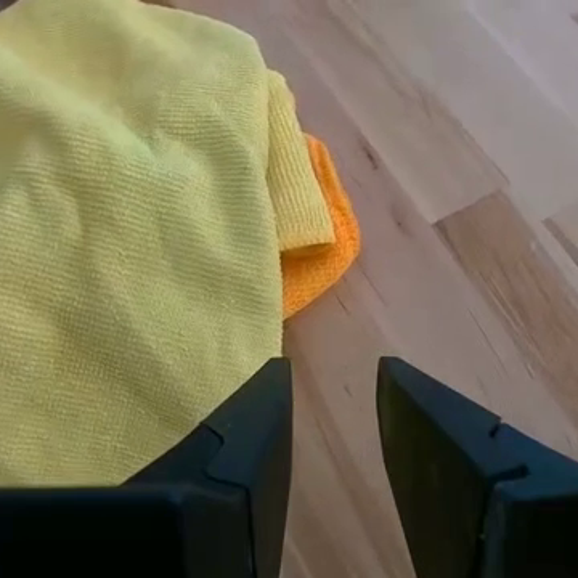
the yellow towel at <60, 241> approach depth from the gripper tips ... 6.8 centimetres.
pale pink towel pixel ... No pale pink towel in view.
